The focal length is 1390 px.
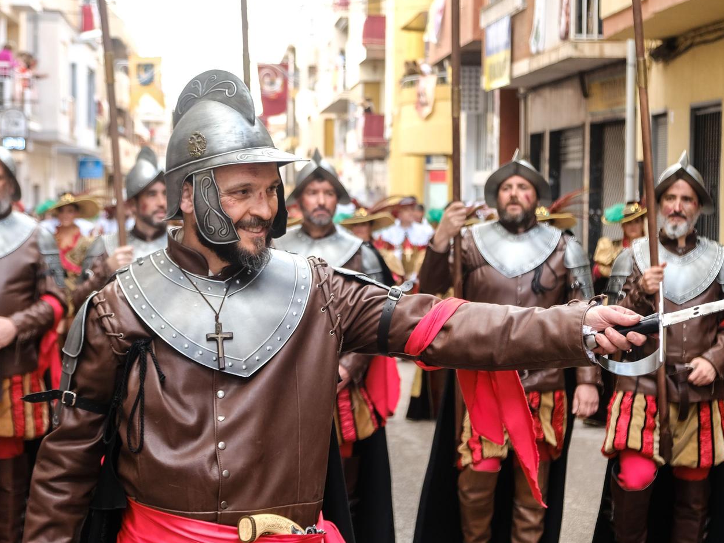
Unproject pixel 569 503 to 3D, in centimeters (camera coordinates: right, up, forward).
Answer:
(123, -138, 832)

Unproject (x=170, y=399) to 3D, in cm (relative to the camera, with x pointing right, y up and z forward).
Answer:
(-45, -30, 324)

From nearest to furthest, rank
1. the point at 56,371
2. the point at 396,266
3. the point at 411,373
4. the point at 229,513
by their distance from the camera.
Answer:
the point at 229,513 < the point at 56,371 < the point at 396,266 < the point at 411,373

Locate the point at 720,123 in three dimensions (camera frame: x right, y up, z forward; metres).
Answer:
(3.43, 1.41, 13.39)

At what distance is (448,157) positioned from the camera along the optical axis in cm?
3069

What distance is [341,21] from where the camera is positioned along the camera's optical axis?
51334 millimetres

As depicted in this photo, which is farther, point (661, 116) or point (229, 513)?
point (661, 116)

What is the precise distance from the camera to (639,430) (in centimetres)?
591

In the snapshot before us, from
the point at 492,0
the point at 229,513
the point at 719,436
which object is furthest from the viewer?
the point at 492,0

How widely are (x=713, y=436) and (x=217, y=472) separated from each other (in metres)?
3.31

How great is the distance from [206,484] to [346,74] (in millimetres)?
45274

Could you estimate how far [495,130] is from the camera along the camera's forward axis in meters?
23.6

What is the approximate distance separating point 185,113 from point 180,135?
0.40 feet

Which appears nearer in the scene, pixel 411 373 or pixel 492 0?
pixel 411 373

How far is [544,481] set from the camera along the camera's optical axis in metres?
6.39

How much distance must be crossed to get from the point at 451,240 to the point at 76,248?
681 cm

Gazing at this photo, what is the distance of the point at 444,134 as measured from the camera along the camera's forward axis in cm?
2873

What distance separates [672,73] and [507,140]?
8.83 m

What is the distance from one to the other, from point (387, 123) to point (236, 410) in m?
37.3

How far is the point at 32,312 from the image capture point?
6249mm

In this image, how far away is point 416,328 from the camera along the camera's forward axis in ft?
11.1

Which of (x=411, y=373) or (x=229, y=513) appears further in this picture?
(x=411, y=373)

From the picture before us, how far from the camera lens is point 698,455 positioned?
594cm
